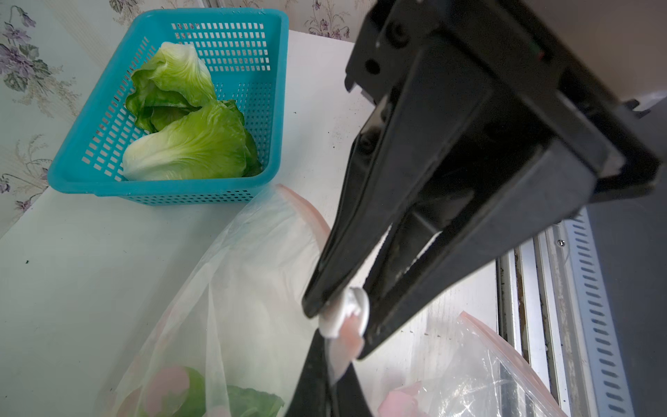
Q1. Find: distance between gripper tips and the bag at (490, 383). Report lengths in m. Just the number.
A1. 0.292

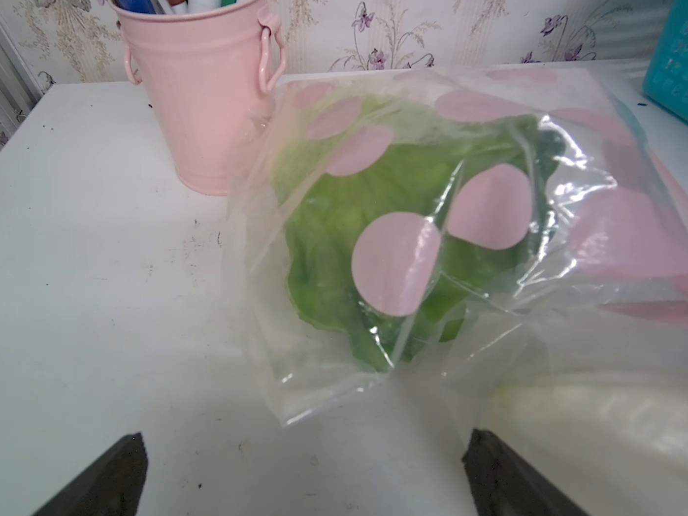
Q2. Find: distance between gripper tips and the bag at (427, 189). Report lengths in m. Just the number.
A2. 0.078

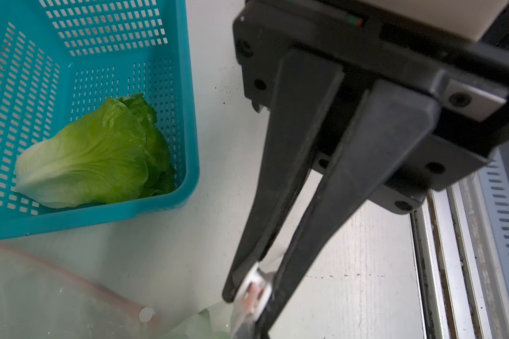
Q3. Find: distance between gripper tips and the leafy cabbage at (103, 161). Report lengths in m. Just the number.
A3. 0.256

